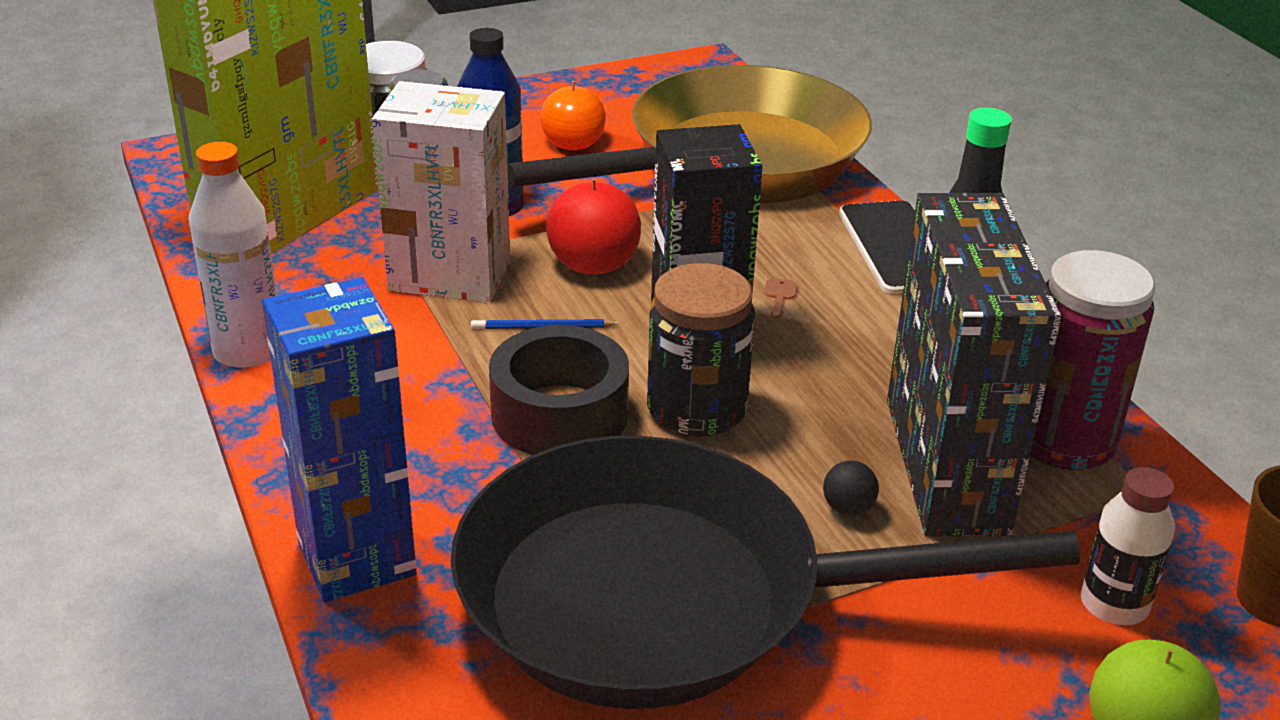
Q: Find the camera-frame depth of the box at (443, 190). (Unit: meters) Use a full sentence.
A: In this image, the depth of the box at (443, 190) is roughly 1.24 meters.
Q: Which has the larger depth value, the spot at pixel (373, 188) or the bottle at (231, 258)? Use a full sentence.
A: Between the spot at pixel (373, 188) and the bottle at (231, 258), the more distant from the lens is the spot at pixel (373, 188).
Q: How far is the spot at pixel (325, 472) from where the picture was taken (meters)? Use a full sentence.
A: The camera is separated from the spot at pixel (325, 472) by 0.95 meters.
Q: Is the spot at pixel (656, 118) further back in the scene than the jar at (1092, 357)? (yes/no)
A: Yes
